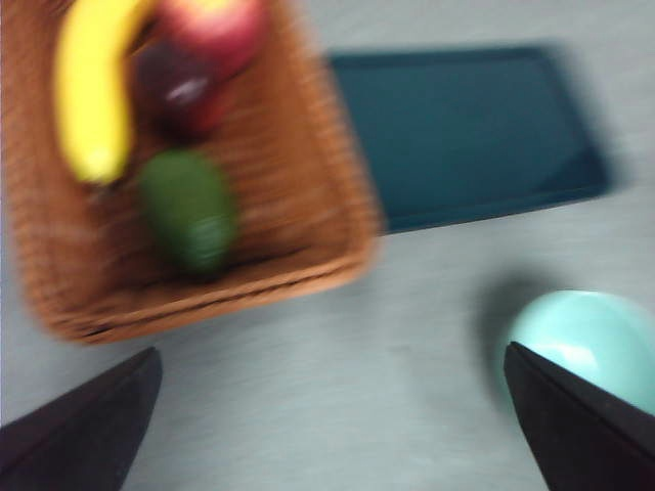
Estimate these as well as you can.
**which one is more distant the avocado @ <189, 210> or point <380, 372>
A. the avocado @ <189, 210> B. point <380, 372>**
B

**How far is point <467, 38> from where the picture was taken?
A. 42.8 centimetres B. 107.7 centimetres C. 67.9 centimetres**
A

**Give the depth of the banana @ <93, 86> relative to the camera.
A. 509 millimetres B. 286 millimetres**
B

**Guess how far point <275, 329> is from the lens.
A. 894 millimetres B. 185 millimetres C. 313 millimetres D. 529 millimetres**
C

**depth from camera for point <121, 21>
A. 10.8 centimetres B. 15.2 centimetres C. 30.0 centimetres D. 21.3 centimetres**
C

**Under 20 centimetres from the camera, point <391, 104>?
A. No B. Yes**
A

